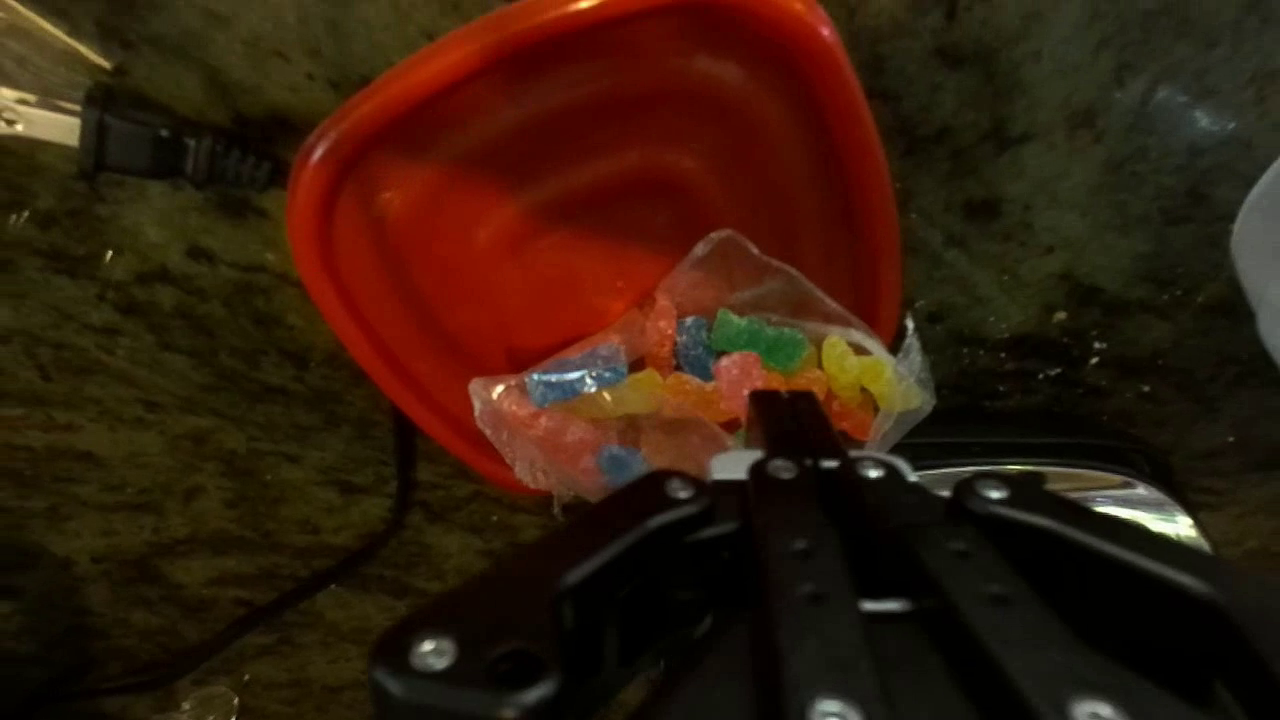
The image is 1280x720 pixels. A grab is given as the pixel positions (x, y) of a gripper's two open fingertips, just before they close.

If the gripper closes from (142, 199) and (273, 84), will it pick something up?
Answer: Yes

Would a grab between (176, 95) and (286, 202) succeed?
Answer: No

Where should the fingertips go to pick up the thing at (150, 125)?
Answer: [[179, 193], [226, 67]]

